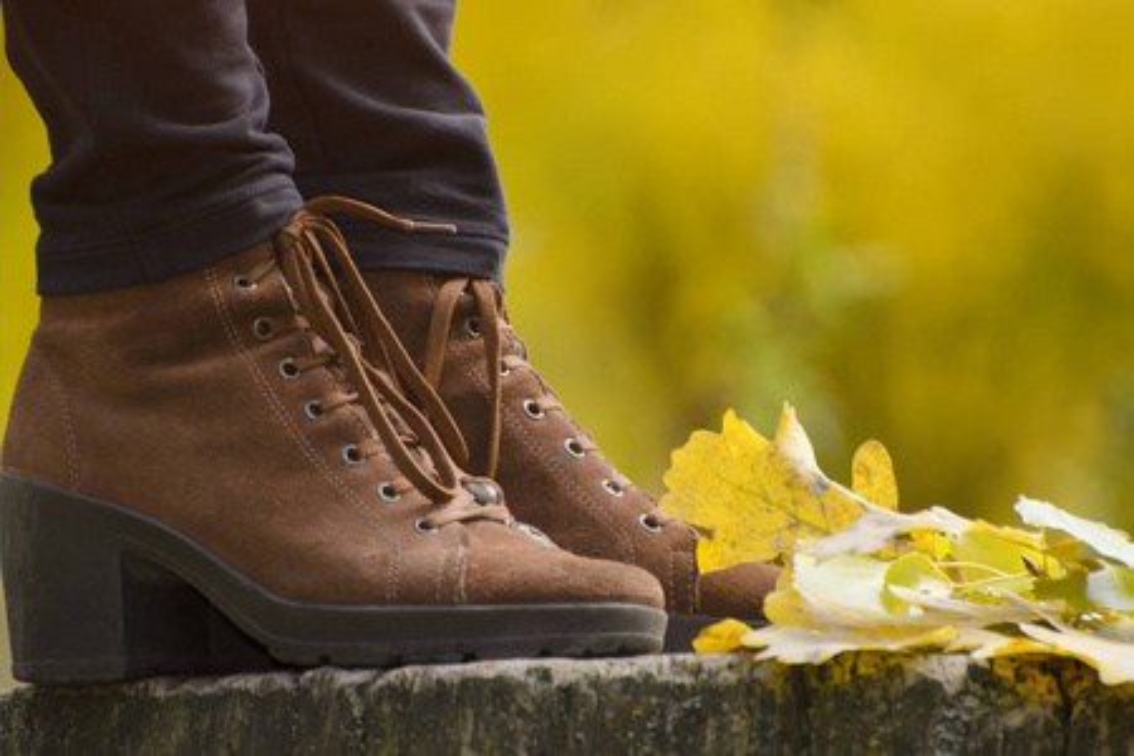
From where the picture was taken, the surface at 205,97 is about 88 cm away.
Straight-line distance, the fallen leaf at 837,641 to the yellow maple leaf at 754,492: 9 cm.
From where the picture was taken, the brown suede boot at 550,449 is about 97 cm away.
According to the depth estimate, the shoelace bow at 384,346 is 93 cm from the camera.
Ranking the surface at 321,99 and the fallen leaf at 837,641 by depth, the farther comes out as the surface at 321,99.
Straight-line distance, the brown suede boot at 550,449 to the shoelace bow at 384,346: 9 cm.
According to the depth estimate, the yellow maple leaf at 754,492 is 84 cm from the camera.
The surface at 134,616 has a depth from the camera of 89 cm.
